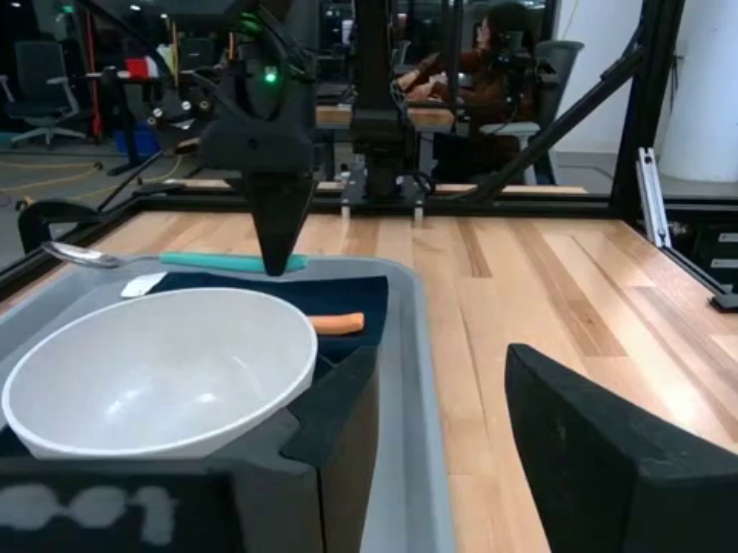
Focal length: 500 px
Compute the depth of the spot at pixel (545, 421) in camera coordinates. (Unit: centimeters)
8.2
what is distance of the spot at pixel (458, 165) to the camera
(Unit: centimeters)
198.2
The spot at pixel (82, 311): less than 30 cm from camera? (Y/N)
N
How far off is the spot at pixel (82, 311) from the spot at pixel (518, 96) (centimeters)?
176.9
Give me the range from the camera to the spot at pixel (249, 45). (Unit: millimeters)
322
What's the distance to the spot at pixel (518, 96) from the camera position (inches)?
73.3
